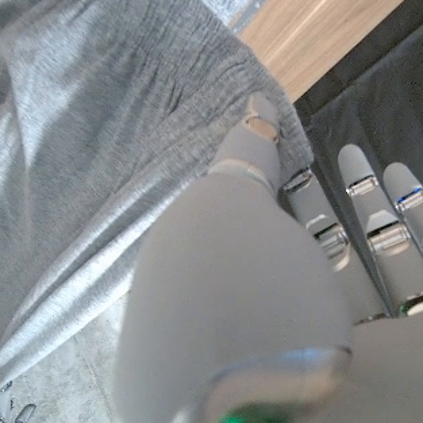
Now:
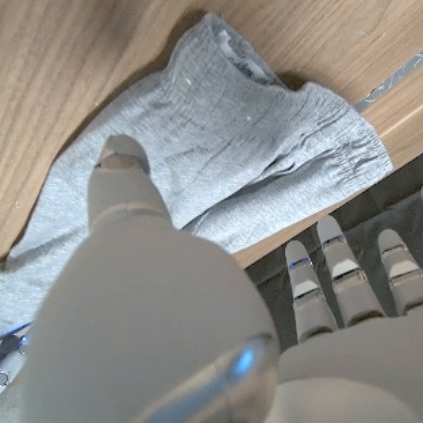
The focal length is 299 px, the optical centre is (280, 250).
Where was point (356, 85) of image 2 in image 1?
out of view
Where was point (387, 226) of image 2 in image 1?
[352, 103]
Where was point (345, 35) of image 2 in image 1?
out of view
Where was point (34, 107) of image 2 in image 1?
out of view
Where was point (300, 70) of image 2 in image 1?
out of view
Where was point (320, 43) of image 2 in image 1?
out of view
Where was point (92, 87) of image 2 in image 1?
out of view
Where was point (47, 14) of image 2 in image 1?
out of view
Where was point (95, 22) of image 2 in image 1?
out of view
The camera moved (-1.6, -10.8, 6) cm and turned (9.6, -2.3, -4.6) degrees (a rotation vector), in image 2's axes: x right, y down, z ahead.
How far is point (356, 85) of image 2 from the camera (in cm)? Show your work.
In image 1: out of view, so can't triangulate
Estimated depth ≈ 26.5 cm
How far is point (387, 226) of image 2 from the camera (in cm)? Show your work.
In image 1: (352, 103)
Lens distortion: small, but non-square pixels can throw off triangulation
Estimated depth ≈ 53.0 cm
